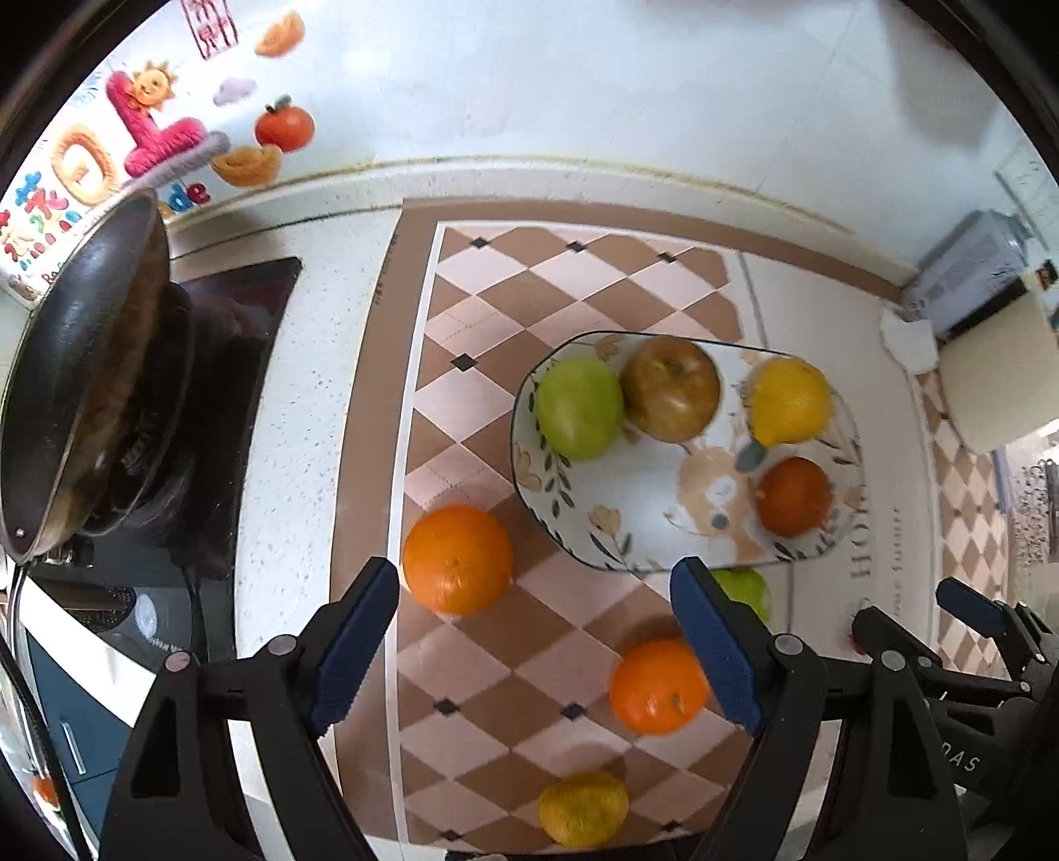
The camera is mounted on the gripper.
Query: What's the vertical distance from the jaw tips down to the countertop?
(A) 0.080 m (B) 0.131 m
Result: B
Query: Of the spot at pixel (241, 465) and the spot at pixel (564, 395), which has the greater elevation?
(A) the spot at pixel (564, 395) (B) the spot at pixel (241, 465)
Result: A
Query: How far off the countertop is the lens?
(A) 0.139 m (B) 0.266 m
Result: B
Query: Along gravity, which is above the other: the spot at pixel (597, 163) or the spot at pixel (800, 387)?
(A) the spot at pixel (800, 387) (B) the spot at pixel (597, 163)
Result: A
